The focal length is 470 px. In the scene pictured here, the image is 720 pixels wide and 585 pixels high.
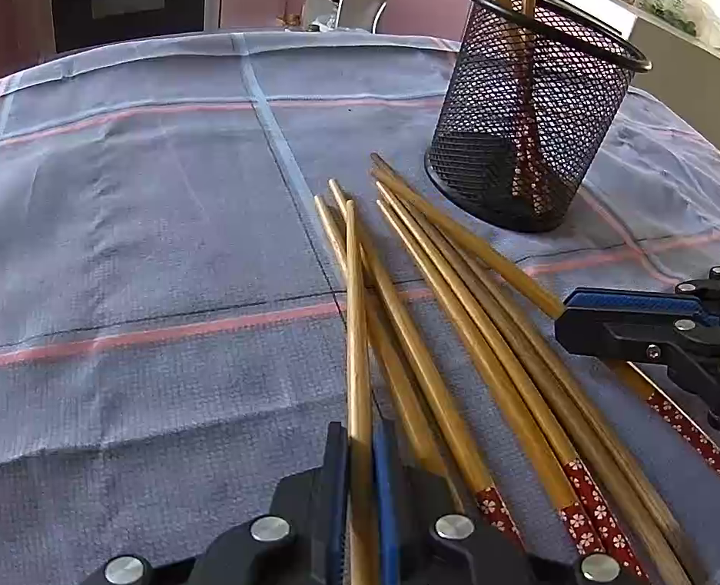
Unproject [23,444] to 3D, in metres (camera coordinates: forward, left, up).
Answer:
(0.107, 0.098, -0.043)

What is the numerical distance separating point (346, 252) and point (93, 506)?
0.125 m

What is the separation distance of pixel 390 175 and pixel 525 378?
0.383 feet

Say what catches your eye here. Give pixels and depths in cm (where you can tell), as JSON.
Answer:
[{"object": "checked cloth", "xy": [85, 242], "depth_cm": 16.2}, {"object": "black mesh cup", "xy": [539, 127]}]

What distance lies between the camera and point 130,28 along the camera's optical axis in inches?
72.36

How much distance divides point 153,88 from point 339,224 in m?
0.158

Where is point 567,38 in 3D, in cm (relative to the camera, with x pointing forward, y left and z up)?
(14.6, -7.7, 9.5)

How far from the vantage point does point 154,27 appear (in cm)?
189.1

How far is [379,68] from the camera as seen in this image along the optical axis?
0.309m

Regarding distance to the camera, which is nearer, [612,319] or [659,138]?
[612,319]

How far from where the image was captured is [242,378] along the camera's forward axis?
0.458 ft

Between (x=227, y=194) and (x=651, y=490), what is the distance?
20.2 centimetres

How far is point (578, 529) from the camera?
11.7cm

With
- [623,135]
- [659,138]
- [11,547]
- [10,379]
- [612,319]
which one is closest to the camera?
[11,547]

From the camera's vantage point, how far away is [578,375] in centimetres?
16.3

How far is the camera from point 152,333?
143 mm

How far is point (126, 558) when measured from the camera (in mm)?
64

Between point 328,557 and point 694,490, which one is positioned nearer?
point 328,557
